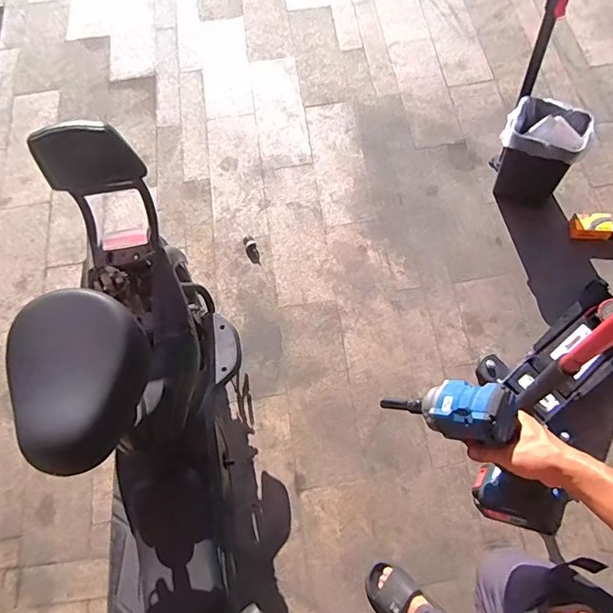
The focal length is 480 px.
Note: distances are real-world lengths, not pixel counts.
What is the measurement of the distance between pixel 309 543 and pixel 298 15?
6.641ft

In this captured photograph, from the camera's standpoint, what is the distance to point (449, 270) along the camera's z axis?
1548 mm

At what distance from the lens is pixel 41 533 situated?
1303 mm

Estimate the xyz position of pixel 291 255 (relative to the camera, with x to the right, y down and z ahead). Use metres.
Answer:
(-0.046, -0.167, 1.638)

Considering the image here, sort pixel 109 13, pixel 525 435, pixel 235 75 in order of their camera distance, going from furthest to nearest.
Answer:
pixel 109 13, pixel 235 75, pixel 525 435

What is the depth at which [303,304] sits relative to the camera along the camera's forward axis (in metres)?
1.552

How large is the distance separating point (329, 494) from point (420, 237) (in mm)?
886

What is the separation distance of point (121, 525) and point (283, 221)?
1.069 metres

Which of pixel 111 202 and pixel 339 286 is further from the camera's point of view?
pixel 111 202

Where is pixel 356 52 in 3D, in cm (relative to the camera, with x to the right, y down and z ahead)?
(20.7, -100.7, 198.9)

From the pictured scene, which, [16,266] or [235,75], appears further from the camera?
[235,75]

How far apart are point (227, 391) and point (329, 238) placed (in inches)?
24.24

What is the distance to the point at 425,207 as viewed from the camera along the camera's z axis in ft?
5.446

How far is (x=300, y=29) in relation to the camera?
207.2 cm

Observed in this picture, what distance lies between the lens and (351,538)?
1.227 metres

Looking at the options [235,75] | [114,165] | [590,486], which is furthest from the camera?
[235,75]

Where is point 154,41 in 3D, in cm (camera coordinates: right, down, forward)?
(-61.1, -107.2, 211.8)

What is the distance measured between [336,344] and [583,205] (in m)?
1.003

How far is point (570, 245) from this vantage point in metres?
1.509

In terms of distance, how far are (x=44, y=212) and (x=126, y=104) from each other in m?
0.534

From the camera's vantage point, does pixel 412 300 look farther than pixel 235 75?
No

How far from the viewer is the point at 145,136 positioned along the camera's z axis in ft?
6.242

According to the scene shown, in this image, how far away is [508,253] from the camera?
1539 millimetres
